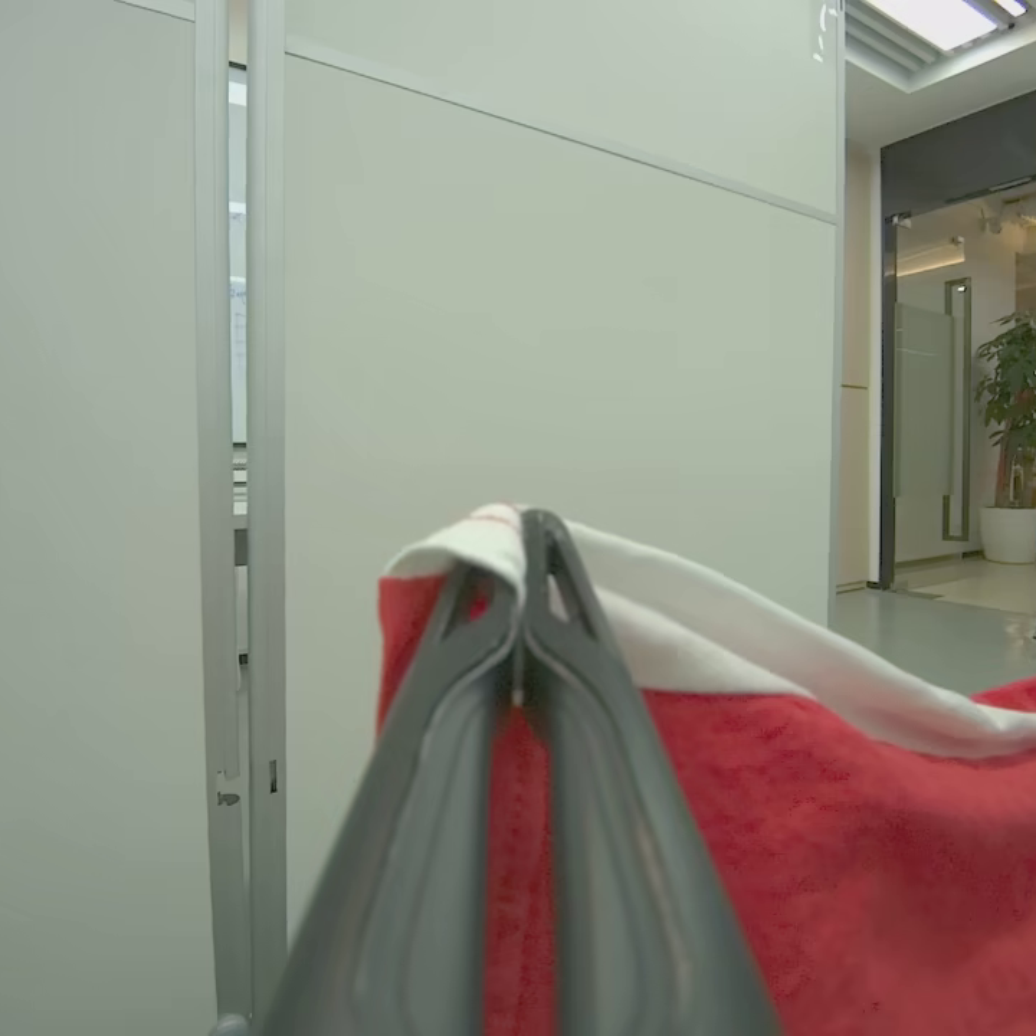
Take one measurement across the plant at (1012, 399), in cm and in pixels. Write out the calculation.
Real size: about 111.1 cm
Edges: (1012, 314), (1012, 507)
Size in pixels = 507 - 314 = 193 px
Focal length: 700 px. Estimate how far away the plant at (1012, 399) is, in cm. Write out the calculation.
Depth = focal length * real size / size in pixels = 700 * 111.1 / 193 = 403.0 cm
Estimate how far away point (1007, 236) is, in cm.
368.7
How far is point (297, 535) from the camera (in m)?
0.746
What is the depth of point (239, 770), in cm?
71.7
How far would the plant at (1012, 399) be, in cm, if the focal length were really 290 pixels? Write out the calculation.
Depth = focal length * real size / size in pixels = 290 * 111.1 / 193 = 166.9 cm
